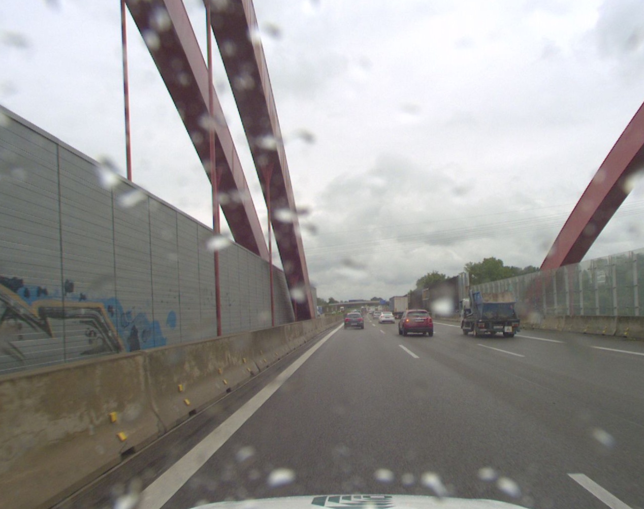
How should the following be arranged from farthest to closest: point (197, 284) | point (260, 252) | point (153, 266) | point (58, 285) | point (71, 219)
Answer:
1. point (260, 252)
2. point (197, 284)
3. point (153, 266)
4. point (71, 219)
5. point (58, 285)

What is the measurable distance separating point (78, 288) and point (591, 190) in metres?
29.2

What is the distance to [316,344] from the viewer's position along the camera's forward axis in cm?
2244

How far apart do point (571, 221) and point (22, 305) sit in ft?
106

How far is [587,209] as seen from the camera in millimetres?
29882

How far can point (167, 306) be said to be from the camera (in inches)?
545

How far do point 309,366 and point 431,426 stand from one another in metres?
7.70

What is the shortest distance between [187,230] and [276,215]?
43.0ft

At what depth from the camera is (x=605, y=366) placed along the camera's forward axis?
485 inches

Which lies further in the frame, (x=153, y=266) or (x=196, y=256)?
(x=196, y=256)

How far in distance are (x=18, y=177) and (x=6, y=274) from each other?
156 centimetres

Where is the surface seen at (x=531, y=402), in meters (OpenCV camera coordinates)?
(3.40, 2.37, 7.64)

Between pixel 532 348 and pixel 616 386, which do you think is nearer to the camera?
pixel 616 386

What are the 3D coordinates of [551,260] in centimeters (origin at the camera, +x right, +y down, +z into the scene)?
(1682, 49, 3546)

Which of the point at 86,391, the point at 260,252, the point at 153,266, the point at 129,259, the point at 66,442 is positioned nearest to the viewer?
the point at 66,442

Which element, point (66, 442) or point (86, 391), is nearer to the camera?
point (66, 442)

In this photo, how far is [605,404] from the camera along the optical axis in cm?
734

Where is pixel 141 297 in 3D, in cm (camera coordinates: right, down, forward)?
(-440, 110, 1228)

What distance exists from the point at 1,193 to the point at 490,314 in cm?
2245

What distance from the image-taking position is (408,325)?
27.4 m

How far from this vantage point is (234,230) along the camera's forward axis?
3024cm

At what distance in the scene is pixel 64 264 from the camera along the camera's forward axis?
360 inches

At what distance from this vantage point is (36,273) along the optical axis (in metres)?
8.27
